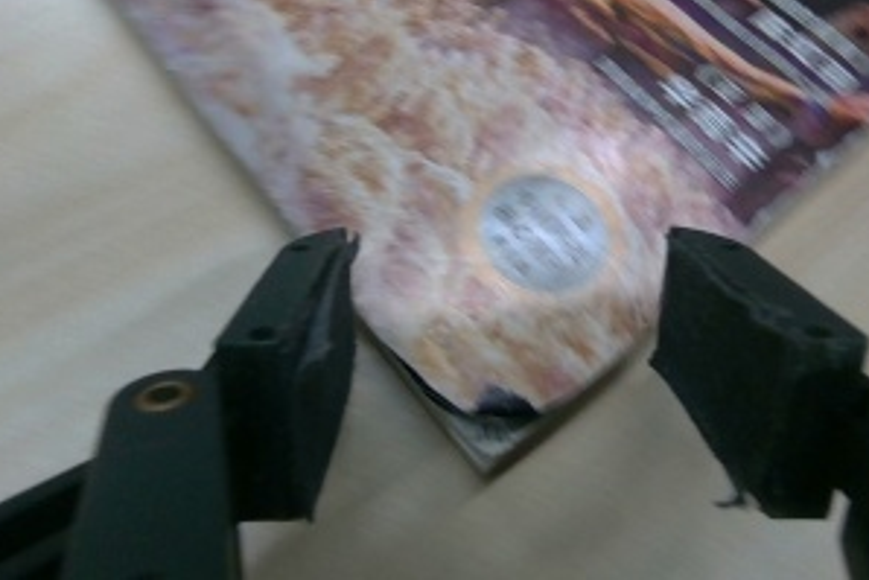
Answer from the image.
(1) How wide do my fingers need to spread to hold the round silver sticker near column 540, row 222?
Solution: 2.1 centimetres
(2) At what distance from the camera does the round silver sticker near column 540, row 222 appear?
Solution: 10.7 centimetres
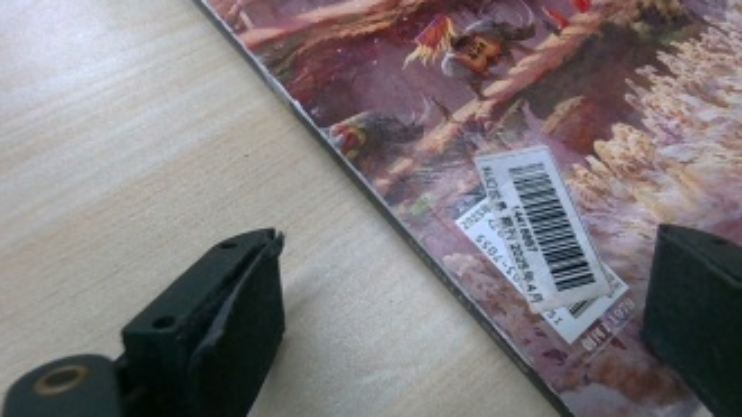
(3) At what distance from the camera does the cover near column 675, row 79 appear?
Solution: 13.3 centimetres
